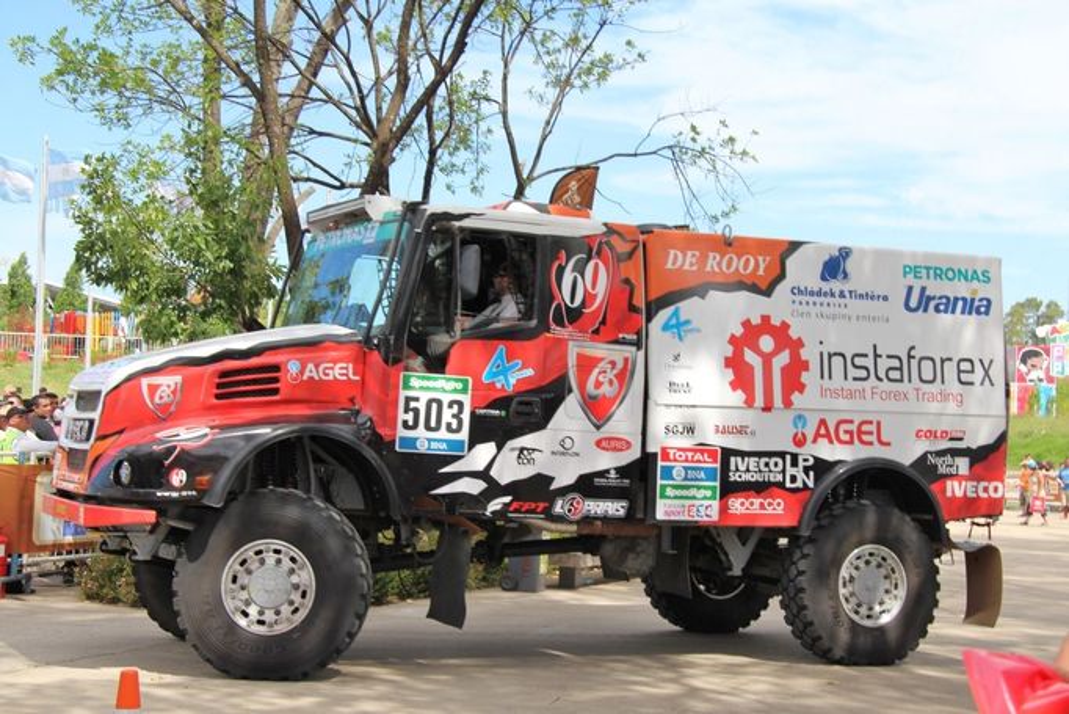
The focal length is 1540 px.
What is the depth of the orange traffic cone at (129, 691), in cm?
598.8
